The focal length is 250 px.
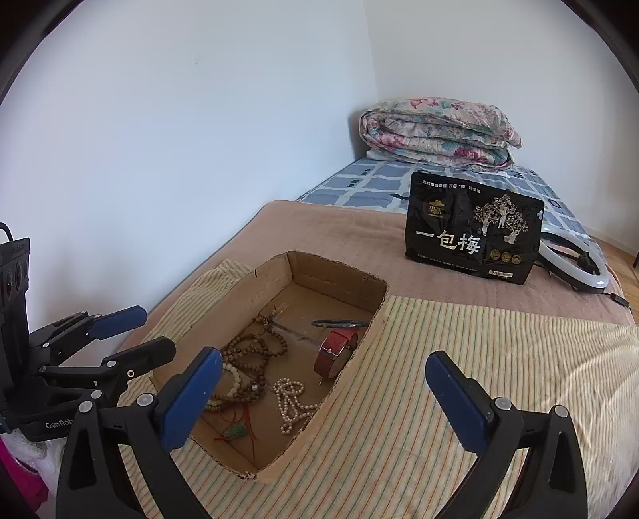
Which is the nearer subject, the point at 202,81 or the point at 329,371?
the point at 329,371

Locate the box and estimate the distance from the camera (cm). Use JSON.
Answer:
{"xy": [332, 266], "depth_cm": 32.5}

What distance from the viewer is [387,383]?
0.25m

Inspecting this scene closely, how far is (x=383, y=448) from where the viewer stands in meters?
0.19

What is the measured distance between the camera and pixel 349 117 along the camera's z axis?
0.96 m

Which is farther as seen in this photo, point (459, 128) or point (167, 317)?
point (459, 128)

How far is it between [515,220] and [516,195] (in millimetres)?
40

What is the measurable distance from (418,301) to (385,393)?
149 millimetres

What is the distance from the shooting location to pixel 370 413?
0.22 meters

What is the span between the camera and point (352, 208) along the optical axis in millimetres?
592

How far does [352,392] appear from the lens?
245mm

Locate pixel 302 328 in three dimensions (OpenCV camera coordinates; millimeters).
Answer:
(-25, 66, 315)

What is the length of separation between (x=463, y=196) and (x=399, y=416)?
0.32 meters

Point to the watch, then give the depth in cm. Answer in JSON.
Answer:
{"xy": [336, 351], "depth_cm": 22.4}

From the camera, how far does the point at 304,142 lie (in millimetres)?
721

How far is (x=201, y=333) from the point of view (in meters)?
0.27

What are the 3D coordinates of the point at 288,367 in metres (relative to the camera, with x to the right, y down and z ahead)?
(-0.038, 0.106, 0.274)

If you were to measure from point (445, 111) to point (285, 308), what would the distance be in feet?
3.28

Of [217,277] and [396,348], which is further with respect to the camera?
[217,277]
